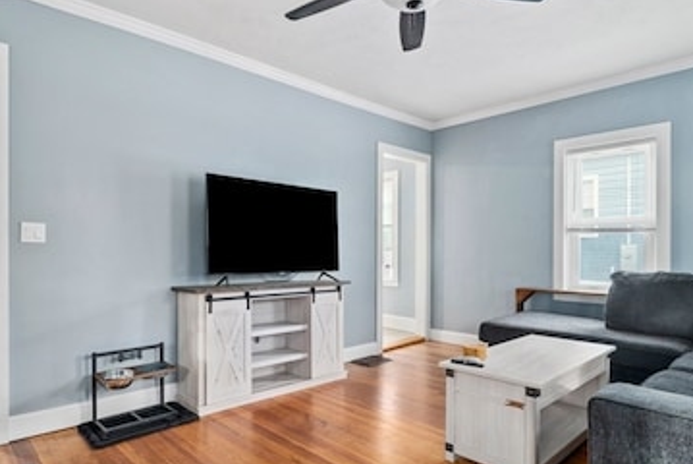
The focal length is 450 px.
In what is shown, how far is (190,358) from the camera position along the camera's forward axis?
3.09 metres

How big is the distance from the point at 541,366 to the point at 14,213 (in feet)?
10.0

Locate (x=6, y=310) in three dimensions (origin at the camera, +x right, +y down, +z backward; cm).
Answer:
(-194, 45, -252)

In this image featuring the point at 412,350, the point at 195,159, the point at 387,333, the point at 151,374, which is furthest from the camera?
the point at 387,333

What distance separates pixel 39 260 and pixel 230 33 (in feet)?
6.50

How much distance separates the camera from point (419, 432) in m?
2.72

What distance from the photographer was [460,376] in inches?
92.0

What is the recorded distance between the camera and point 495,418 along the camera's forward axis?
86.7 inches

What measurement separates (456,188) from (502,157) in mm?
630

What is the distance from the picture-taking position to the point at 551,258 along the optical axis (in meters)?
4.55

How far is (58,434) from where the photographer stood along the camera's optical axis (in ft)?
8.63

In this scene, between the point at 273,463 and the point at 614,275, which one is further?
the point at 614,275

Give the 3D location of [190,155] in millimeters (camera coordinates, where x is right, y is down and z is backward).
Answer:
(-1174, -557, -3382)

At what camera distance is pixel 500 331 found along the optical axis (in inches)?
145

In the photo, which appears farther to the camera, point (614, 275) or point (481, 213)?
point (481, 213)

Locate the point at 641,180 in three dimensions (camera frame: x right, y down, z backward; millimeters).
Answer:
(2646, -444, -4166)

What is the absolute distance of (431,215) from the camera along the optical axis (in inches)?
219

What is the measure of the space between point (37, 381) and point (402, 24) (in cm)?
294

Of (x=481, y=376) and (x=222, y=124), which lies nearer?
(x=481, y=376)

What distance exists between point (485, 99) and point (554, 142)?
817 millimetres

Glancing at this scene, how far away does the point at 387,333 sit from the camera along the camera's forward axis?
6.01 meters

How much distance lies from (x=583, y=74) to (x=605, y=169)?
900 millimetres

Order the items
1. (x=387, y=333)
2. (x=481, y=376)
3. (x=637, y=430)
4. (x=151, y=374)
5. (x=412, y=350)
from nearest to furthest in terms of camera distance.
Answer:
(x=637, y=430) < (x=481, y=376) < (x=151, y=374) < (x=412, y=350) < (x=387, y=333)
